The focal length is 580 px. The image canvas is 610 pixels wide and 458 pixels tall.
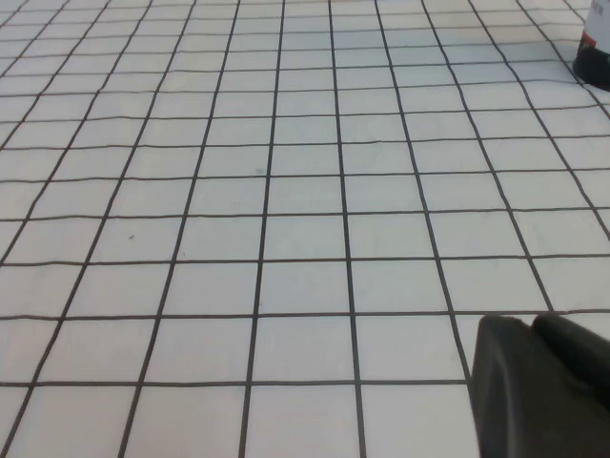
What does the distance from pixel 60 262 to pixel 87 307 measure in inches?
1.72

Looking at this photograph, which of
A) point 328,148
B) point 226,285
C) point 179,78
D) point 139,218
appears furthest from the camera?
point 179,78

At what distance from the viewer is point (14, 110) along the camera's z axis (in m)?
0.479

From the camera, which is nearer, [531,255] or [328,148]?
[531,255]

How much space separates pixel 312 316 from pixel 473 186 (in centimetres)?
14.7

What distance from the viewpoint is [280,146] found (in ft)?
1.366

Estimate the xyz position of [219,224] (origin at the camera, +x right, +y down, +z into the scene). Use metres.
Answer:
(-0.049, -0.008, 0.354)

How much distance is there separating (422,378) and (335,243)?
99 millimetres

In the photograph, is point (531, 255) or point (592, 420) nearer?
point (592, 420)

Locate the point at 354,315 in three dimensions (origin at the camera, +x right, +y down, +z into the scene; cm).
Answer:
(2.8, 4.0, 29.4)

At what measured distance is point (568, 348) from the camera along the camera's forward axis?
0.096 meters

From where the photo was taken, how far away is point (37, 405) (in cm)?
26.5

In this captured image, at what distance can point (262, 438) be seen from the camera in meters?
0.246

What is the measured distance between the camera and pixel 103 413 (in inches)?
10.22

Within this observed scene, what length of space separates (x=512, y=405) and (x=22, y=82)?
0.539 metres

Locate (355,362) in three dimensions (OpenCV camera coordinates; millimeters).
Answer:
(26, 59, 273)

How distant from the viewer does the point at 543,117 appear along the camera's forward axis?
1.396 ft

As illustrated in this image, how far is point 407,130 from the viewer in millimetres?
424

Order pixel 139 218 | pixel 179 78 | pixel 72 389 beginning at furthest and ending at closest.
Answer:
1. pixel 179 78
2. pixel 139 218
3. pixel 72 389

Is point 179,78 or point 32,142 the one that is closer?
point 32,142

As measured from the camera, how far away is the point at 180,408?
25.9cm

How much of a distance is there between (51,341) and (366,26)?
1.398ft

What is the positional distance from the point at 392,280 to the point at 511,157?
0.470 ft
